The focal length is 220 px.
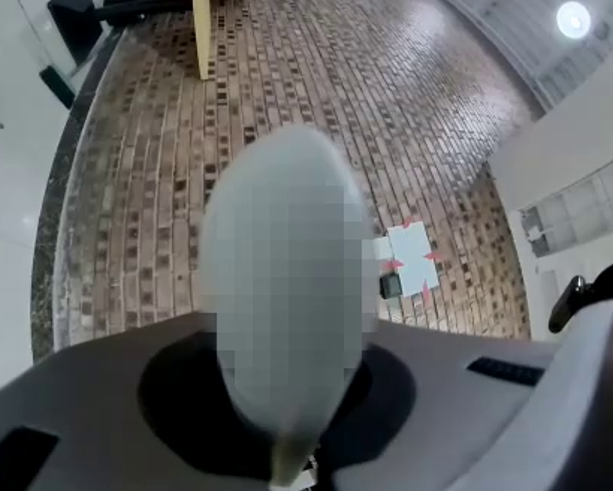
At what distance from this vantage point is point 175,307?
2.273ft

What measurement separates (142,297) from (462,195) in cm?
157.7

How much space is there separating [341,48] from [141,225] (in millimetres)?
1626

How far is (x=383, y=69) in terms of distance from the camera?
1242 millimetres

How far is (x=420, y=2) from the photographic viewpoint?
2085 mm

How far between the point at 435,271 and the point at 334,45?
59.73 inches

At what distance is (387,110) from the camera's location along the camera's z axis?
1.14 m

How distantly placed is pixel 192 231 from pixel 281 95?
80.0cm

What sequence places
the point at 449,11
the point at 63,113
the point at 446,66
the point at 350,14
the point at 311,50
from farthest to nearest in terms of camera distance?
the point at 449,11 > the point at 446,66 > the point at 350,14 > the point at 311,50 > the point at 63,113

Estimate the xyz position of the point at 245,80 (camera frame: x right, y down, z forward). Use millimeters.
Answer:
(-292, -838, 920)

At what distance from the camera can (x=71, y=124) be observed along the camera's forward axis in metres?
0.60

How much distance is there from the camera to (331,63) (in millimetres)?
1114

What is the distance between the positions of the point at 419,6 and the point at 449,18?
70.9cm

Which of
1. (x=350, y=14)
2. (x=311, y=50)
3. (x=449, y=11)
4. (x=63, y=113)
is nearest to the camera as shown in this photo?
(x=63, y=113)

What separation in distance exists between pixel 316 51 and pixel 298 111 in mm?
600

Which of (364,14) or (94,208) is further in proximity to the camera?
(364,14)

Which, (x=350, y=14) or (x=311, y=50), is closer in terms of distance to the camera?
(x=311, y=50)

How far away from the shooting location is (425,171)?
1.11m

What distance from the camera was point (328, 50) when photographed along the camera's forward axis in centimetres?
114.2

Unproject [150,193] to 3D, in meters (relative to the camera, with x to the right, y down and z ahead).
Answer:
(-0.587, -0.172, 0.712)

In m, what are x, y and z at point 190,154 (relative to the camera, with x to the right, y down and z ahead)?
(-0.466, -0.353, 0.780)

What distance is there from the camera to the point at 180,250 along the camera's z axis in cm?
72.2

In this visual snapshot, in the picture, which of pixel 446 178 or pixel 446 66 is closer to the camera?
pixel 446 178
